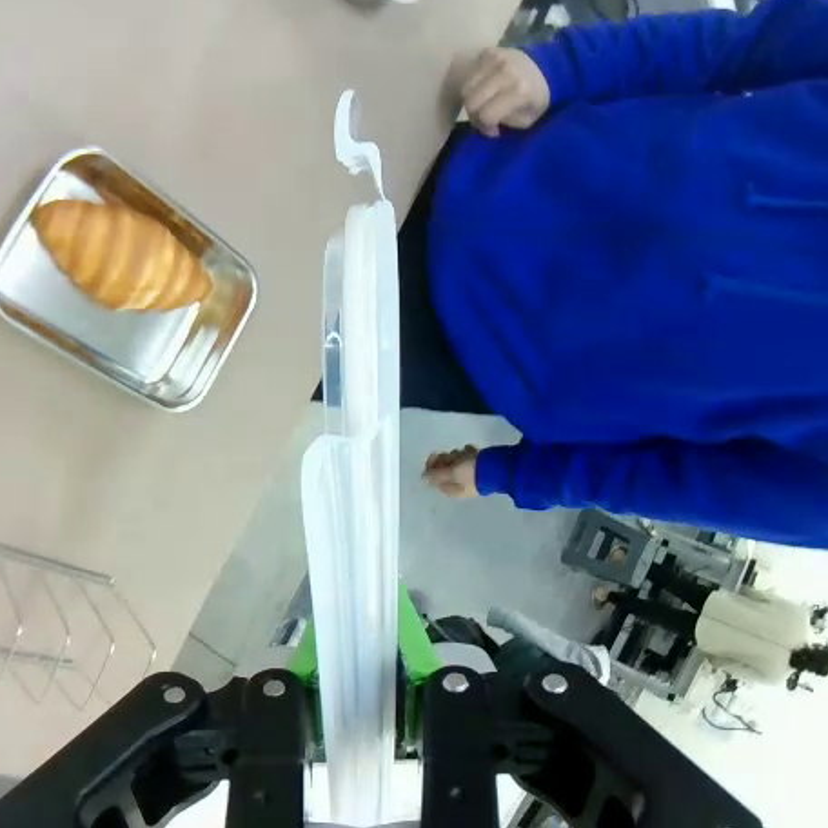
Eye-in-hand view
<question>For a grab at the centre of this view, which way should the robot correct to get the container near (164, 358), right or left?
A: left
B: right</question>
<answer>A</answer>
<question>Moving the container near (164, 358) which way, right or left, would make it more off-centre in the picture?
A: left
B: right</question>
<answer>A</answer>
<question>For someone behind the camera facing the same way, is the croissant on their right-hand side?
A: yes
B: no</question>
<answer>B</answer>
